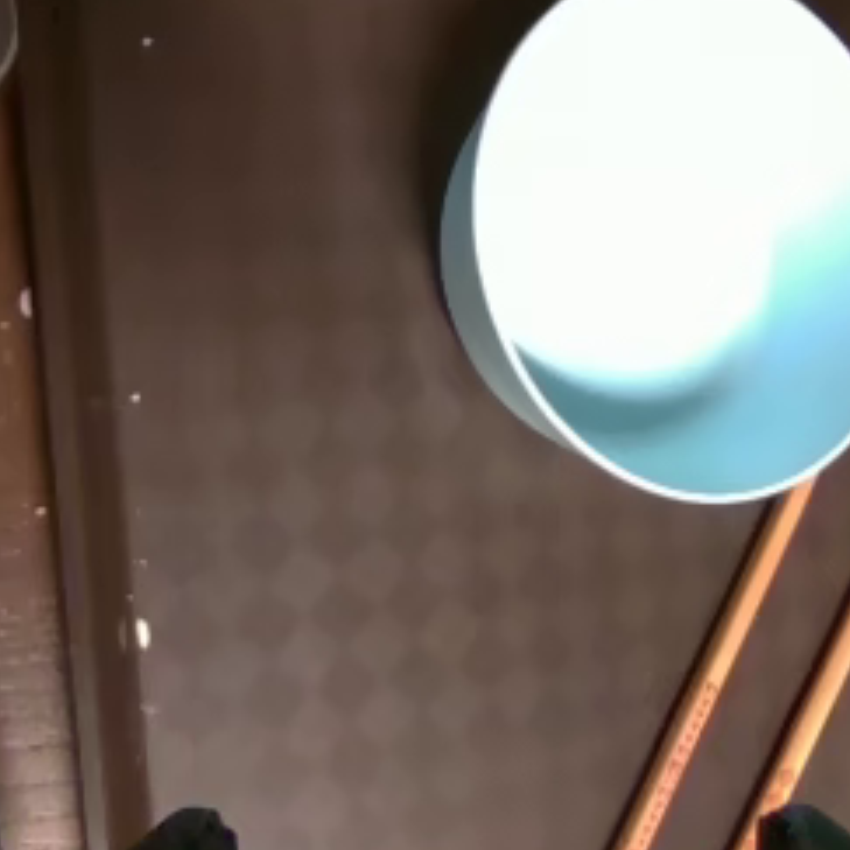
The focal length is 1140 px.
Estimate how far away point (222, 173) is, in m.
0.25
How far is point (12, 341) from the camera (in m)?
0.23
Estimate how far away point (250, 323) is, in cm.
25.4
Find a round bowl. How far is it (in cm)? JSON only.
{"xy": [680, 229], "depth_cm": 30.0}
